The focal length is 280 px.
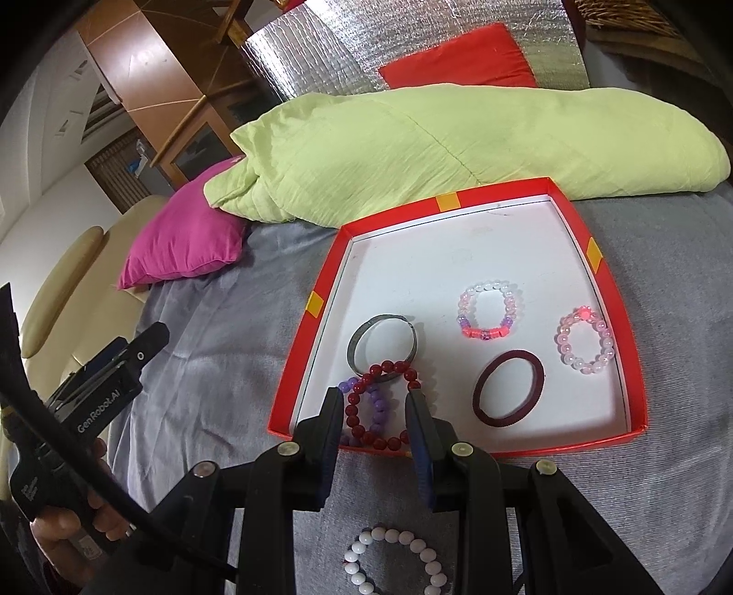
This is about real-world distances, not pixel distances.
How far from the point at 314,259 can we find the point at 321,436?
329 mm

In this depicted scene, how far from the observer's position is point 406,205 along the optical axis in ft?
1.013

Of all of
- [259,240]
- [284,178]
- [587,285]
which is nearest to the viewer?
[587,285]

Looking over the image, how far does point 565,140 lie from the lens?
203 millimetres

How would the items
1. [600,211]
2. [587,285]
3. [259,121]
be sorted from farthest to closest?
[259,121] > [600,211] > [587,285]

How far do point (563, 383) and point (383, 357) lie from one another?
14.1 centimetres

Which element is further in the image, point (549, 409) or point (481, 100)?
point (481, 100)

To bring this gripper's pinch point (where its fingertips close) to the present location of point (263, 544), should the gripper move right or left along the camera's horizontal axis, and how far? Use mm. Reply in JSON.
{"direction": "left", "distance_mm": 24}

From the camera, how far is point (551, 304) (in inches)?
7.13

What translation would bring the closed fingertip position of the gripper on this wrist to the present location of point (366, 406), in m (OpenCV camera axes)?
(-0.005, 0.028, 0.079)

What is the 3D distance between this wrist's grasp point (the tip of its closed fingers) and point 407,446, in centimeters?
7.0

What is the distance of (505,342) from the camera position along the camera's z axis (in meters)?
0.184

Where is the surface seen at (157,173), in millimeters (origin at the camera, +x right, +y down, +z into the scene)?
(-3057, -2137, 2707)

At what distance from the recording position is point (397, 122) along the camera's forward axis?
0.902 ft

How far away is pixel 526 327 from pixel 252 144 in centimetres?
47.6

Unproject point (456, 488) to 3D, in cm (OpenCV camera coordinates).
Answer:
(2.4, 4.7, 6.8)

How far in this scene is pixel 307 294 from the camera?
34.1 cm

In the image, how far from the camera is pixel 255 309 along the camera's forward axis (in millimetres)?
396

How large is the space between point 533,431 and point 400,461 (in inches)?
3.54

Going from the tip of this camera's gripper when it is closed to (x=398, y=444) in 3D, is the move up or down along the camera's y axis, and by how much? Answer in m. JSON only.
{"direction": "down", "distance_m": 0.043}

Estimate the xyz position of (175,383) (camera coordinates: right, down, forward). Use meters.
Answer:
(-0.349, 0.108, 0.404)

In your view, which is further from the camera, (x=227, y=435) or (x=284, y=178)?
(x=284, y=178)

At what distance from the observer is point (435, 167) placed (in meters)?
0.291

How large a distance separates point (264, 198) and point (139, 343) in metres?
0.336

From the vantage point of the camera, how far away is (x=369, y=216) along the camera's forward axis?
13.07 inches

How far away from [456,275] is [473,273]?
16 mm

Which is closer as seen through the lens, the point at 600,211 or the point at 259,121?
the point at 600,211
